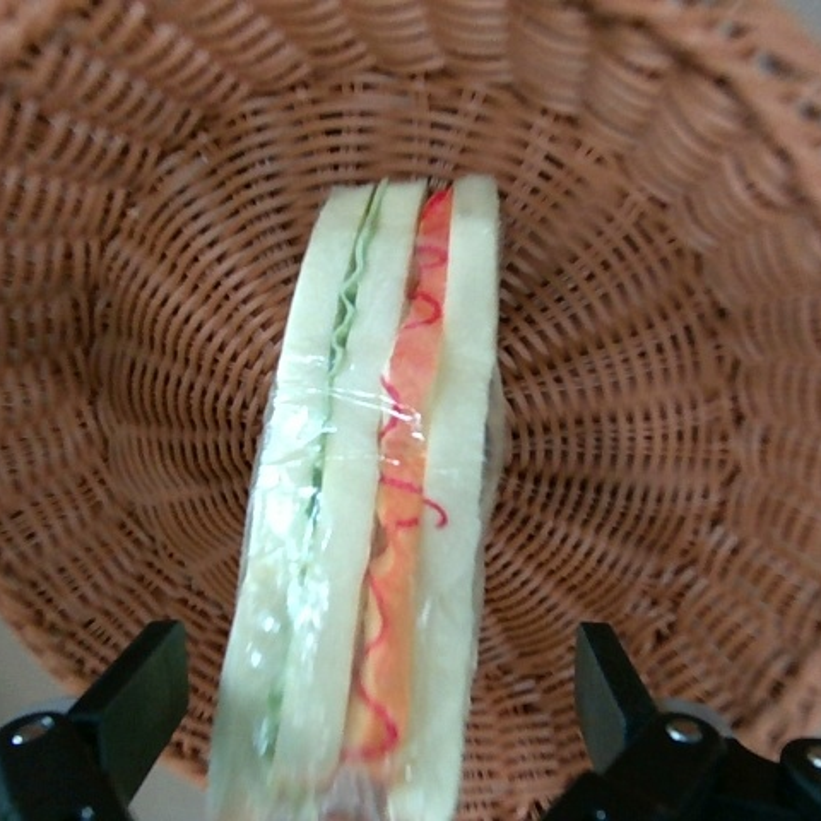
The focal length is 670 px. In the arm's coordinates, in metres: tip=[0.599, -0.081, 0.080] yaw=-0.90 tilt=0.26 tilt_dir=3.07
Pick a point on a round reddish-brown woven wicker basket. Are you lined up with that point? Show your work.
Round reddish-brown woven wicker basket: pixel (705, 342)
Going straight down, the gripper lands at: (386, 631)
Offset right in the picture ≈ 0.080 m
Offset up in the picture ≈ 0.058 m
Picture right, in the arm's axes = (cos(yaw), sin(yaw)) = (cos(-0.90), sin(-0.90)) = (0.622, -0.783)
Picture up, in the arm's axes = (-sin(yaw), cos(yaw)) = (0.783, 0.622)
Move = offset right * picture right + offset up * picture up = 0.080 * (0.622, -0.783) + 0.058 * (0.783, 0.622) = (0.095, -0.027) m
New position = tip + move = (0.599, -0.081) + (0.095, -0.027) = (0.694, -0.108) m
Length of the move = sqrt(0.095^2 + (-0.027)^2) = 0.099 m
Lined up (within 0.02 m)? 0.099 >= 0.02, so no
